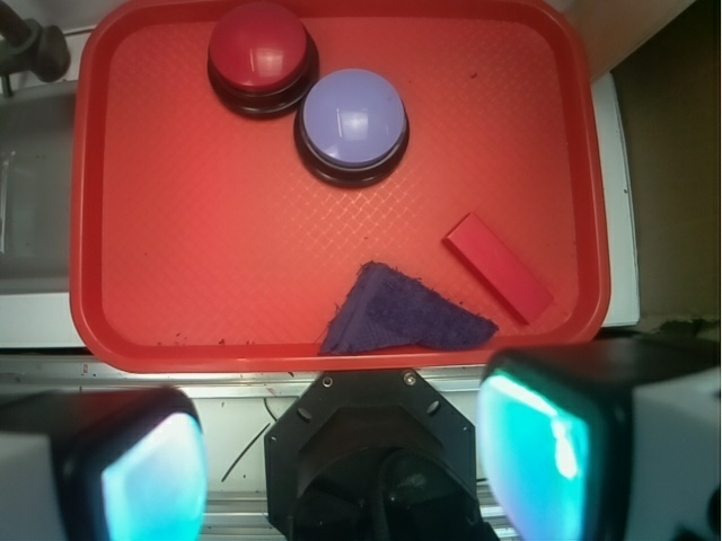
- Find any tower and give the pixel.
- no tower in view
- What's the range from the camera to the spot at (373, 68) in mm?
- 292 mm
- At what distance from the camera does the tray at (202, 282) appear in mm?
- 288 mm
